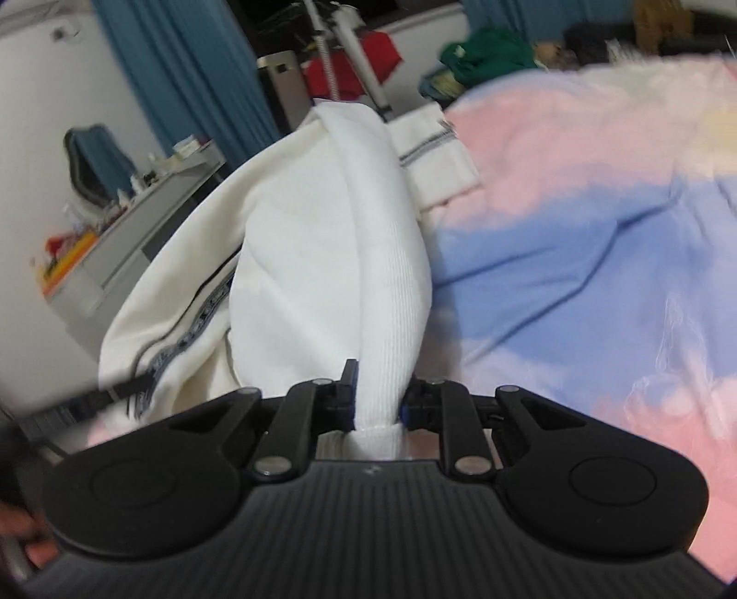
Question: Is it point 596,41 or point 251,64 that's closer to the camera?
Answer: point 596,41

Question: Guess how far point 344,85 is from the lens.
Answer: 1232 mm

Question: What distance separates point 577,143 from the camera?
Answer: 352 mm

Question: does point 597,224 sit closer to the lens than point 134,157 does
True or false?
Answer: true

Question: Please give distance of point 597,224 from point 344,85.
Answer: 1321 mm

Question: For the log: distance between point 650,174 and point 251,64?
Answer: 1953 mm

